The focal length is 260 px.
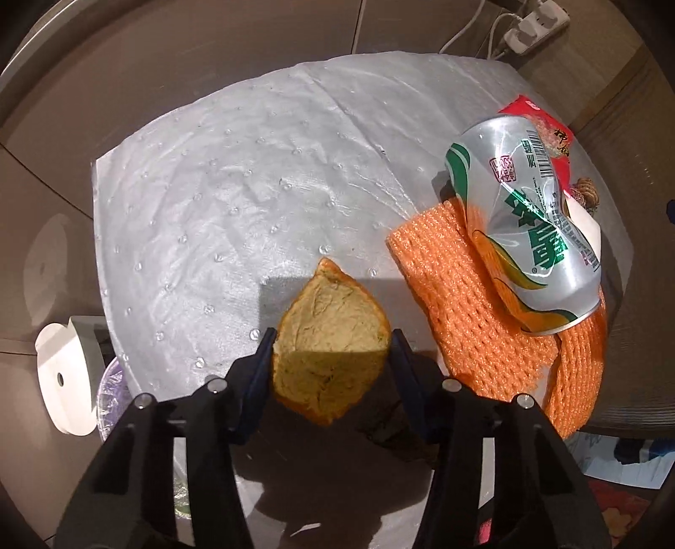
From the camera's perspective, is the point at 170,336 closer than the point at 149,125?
Yes

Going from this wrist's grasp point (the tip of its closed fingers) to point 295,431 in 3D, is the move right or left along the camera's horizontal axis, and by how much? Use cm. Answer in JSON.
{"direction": "left", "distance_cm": 1.9}

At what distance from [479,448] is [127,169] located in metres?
0.25

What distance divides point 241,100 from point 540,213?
0.21m

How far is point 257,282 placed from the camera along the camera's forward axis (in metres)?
0.13

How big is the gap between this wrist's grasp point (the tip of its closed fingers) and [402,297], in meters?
0.04

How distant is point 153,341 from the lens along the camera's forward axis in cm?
11.6

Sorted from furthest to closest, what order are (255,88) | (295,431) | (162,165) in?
(255,88), (162,165), (295,431)

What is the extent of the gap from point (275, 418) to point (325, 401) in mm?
40

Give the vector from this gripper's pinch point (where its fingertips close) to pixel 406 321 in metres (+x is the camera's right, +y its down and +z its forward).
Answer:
(0.039, -0.010, 0.002)

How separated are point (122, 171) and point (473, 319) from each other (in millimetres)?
260

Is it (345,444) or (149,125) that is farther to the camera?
(149,125)

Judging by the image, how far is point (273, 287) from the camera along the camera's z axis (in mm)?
130

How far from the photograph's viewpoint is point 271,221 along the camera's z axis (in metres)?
0.14

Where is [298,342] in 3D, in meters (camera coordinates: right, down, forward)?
(-0.014, 0.027, 0.102)

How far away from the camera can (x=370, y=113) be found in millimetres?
167

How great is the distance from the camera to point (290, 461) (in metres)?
0.11

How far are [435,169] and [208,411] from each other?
0.18 metres

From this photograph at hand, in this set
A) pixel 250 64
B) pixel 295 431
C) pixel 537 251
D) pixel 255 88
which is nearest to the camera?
pixel 537 251

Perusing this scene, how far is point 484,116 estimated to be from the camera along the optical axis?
0.19 m

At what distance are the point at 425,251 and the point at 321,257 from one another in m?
0.05

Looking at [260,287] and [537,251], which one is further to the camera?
[260,287]

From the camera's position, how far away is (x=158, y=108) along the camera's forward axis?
203 mm

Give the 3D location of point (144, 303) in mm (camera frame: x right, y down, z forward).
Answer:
(-109, 16, 121)

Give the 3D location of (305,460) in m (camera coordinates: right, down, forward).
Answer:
(-0.014, 0.096, 0.110)

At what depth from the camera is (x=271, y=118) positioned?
158mm

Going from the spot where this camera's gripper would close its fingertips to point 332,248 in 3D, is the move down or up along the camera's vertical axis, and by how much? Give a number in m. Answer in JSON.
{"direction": "up", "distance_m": 0.049}
